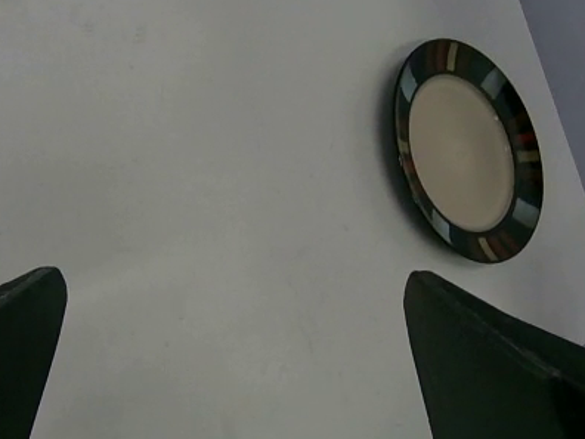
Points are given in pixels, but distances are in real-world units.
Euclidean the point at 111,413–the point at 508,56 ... 569 mm
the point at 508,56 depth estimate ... 667 mm
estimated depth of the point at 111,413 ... 334 mm
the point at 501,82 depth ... 608 mm
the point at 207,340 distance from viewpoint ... 380 mm
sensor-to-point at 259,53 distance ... 452 mm
